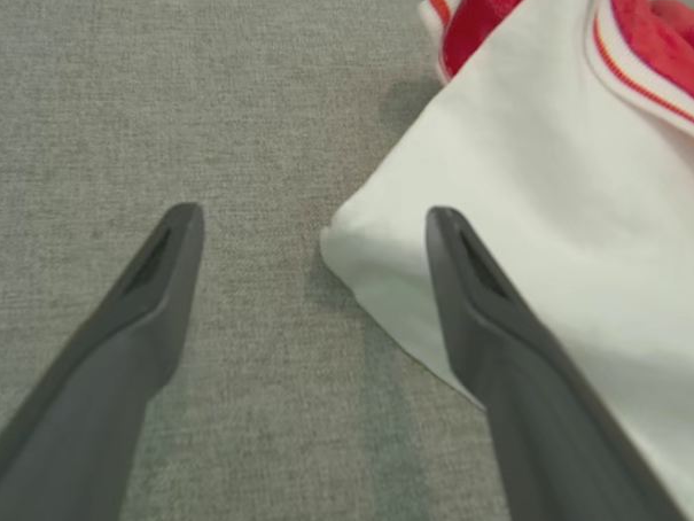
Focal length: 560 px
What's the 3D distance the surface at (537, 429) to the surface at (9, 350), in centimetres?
About 10.6 centimetres

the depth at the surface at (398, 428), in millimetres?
About 130 millimetres

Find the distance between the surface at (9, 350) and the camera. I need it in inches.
About 4.6 inches

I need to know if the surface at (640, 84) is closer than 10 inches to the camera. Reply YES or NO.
YES

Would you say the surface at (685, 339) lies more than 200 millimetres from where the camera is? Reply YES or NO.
NO

